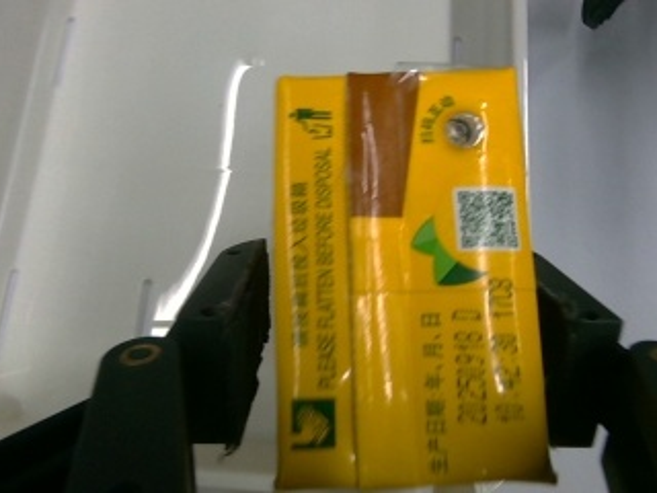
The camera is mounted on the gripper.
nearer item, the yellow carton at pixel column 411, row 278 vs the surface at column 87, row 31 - the yellow carton at pixel column 411, row 278
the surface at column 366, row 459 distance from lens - 8.0 centimetres
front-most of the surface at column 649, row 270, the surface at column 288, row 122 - the surface at column 288, row 122
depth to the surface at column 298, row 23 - 19.8 centimetres
